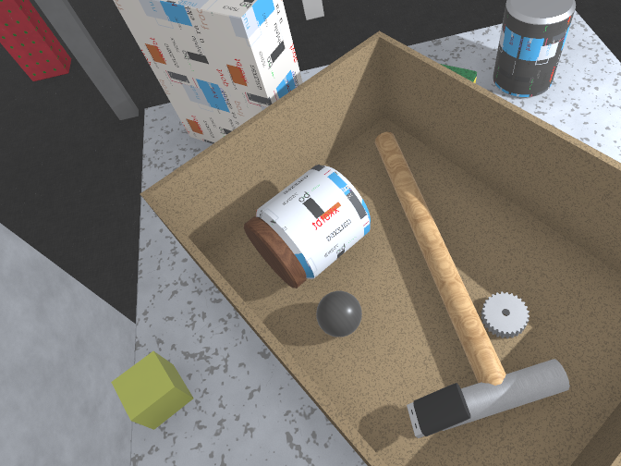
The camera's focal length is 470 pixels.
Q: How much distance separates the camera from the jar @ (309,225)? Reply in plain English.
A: That's 424 mm.
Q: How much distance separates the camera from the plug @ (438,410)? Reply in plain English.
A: That's 356 mm.
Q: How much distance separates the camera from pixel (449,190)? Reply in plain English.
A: That's 514 mm.
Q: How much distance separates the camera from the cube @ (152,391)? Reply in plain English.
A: That's 412 mm.
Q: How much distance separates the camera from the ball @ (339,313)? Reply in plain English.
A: That's 415 mm.
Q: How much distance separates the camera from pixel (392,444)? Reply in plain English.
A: That's 387 mm.
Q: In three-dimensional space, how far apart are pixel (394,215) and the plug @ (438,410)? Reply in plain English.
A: I'd say 220 mm.
